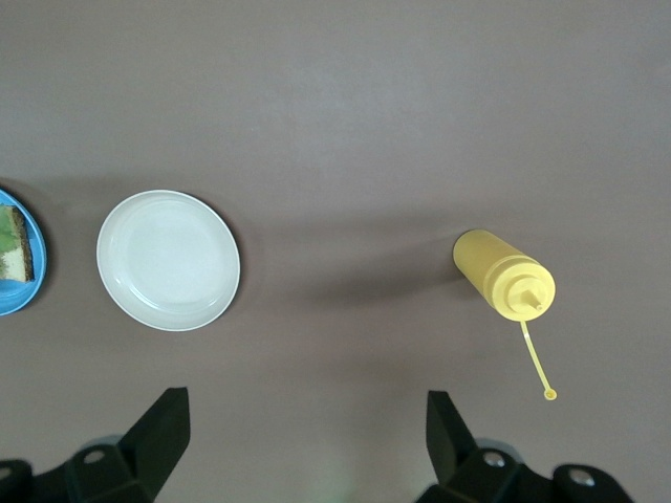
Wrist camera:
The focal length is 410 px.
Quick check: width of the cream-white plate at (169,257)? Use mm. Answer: 201
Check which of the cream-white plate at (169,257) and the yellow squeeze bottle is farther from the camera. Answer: cream-white plate
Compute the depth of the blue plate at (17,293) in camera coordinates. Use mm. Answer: 578
